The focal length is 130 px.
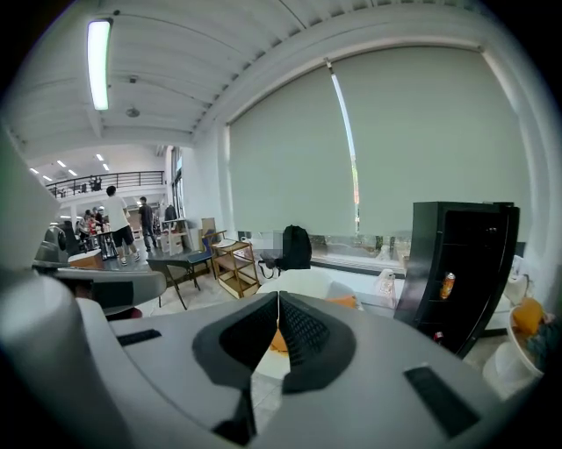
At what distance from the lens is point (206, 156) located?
1936 mm

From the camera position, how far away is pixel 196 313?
63mm

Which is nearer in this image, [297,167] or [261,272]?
[297,167]

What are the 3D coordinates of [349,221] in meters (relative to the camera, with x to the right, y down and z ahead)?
(0.561, -0.040, 1.029)

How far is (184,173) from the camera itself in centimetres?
274.3

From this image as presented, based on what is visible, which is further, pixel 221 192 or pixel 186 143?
pixel 186 143

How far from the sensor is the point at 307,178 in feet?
3.895

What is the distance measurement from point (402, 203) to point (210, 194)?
2.406 m

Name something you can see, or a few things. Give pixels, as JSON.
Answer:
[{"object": "cushion", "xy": [344, 302]}]

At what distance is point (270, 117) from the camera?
1.304m

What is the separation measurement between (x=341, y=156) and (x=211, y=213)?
201.8 cm

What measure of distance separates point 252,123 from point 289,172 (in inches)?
37.87

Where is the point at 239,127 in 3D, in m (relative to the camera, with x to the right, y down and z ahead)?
(-0.616, -1.457, 1.647)

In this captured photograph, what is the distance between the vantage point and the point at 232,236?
1986 mm

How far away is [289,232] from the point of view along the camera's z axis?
4.304ft

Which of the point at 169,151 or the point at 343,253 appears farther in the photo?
the point at 169,151

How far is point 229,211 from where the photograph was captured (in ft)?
6.401

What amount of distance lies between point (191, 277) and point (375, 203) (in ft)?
8.482
